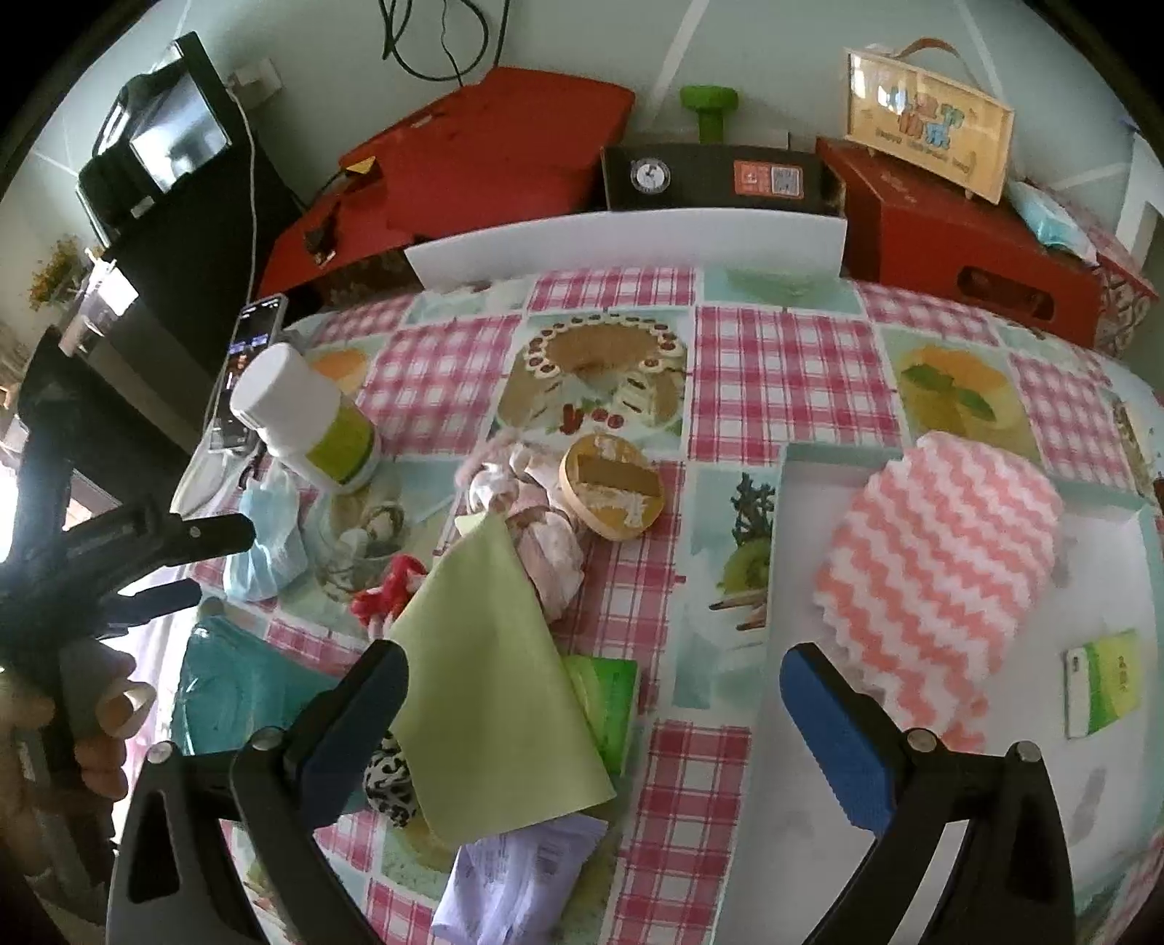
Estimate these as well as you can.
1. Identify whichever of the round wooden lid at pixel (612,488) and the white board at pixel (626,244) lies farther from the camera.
the white board
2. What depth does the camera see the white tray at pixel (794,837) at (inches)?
5.1 in
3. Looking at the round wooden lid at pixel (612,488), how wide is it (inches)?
2.0 in
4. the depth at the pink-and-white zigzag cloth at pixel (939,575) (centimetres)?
14.2 cm
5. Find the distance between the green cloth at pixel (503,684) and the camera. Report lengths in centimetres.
15.7 cm
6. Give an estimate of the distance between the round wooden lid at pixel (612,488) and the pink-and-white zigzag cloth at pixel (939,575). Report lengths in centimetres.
14.9 cm
